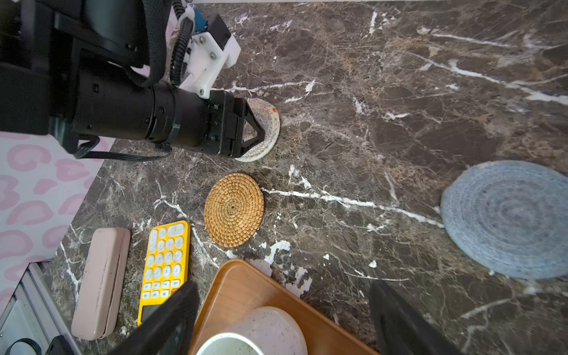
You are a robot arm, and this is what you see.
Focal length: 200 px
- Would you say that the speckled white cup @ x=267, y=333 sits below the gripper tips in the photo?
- Yes.
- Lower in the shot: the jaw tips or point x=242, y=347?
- In the shot, point x=242, y=347 appears lower than the jaw tips.
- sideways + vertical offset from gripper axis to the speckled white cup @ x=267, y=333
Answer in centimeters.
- The sideways and vertical offset from the gripper's axis to the speckled white cup @ x=267, y=333 is 1.2 cm to the left and 11.0 cm down.
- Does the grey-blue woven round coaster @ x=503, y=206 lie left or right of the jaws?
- It's right for the grey-blue woven round coaster @ x=503, y=206.
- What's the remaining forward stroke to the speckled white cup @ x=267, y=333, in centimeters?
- I'd say 3.9 cm.
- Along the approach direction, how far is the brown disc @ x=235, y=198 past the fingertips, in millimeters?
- 202 mm forward.
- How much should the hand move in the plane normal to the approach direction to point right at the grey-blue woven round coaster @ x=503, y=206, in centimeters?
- In the gripper's frame, pointing the fingers straight at the grey-blue woven round coaster @ x=503, y=206 calls for a shift of 21.9 cm to the right and 2.4 cm down.
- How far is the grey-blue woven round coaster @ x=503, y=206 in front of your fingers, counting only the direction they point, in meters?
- 0.098 m ahead.
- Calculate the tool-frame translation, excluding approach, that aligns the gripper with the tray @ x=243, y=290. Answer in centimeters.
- To line the gripper up with the tray @ x=243, y=290 in its own frame, it should move 5.0 cm to the left and 16.1 cm down.
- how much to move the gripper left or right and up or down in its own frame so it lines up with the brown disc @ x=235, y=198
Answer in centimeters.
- The sideways and vertical offset from the gripper's axis to the brown disc @ x=235, y=198 is 6.9 cm to the left and 8.0 cm down.
